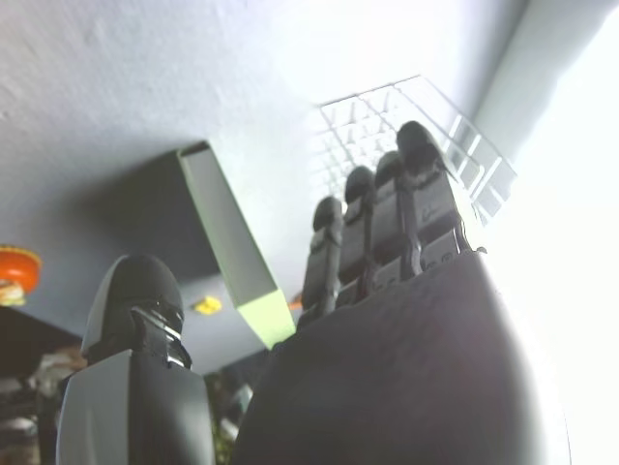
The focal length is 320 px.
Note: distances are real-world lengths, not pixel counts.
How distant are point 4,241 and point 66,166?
0.093 m

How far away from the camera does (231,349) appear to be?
0.677 metres

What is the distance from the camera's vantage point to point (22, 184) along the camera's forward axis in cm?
22.0

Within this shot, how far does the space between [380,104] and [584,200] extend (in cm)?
23.6

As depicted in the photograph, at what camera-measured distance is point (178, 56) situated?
0.666 feet

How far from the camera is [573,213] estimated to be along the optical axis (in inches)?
13.75

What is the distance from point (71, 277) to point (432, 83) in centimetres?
40.9

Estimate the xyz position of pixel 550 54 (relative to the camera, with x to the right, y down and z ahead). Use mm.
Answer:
(209, -183, 297)

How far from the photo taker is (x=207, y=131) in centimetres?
25.4

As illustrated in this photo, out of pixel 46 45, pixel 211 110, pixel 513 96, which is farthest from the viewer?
pixel 513 96

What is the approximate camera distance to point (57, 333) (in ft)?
1.198

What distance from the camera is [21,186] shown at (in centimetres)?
22.1

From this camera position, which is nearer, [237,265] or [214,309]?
[237,265]

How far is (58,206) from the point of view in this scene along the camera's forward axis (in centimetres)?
24.6

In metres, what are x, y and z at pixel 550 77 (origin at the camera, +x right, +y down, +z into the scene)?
(0.213, -0.165, 0.304)

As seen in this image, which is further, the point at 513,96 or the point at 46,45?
the point at 513,96

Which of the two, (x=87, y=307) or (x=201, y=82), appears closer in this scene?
(x=201, y=82)

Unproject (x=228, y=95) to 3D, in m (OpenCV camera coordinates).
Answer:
(-0.077, -0.114, 0.238)

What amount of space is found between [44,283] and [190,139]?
0.208m

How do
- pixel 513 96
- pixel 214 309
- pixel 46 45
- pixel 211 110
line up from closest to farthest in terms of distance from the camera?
pixel 46 45 → pixel 211 110 → pixel 513 96 → pixel 214 309

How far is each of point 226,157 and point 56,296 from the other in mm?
231

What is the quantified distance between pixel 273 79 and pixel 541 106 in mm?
272

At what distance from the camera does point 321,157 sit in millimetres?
334
